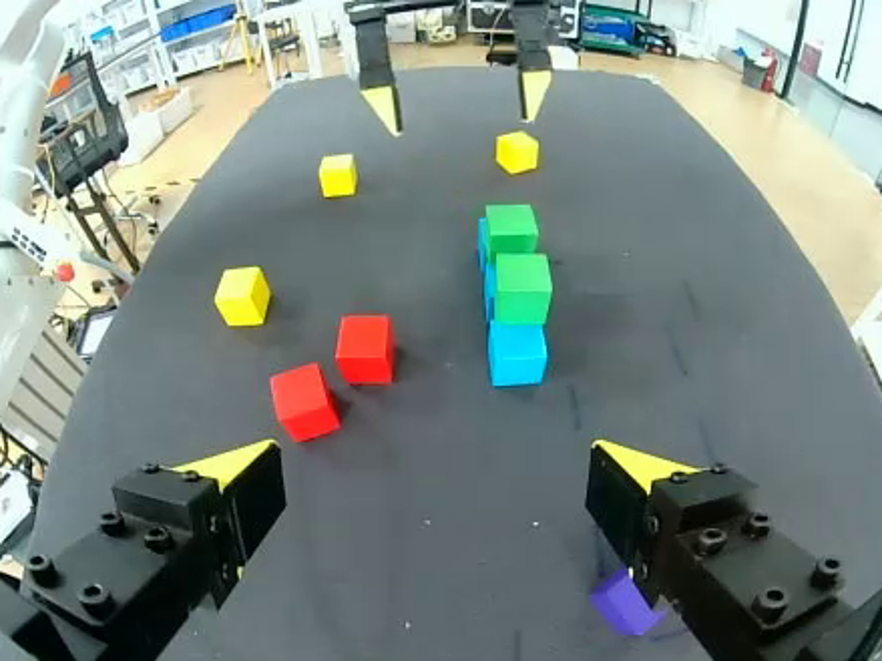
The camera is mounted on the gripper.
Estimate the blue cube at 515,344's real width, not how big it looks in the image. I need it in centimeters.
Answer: approx. 3.3 cm
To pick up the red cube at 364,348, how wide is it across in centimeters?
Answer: approx. 3.3 cm
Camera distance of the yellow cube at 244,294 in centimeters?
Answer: approx. 27.1 cm
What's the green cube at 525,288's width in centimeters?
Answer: approx. 3.0 cm
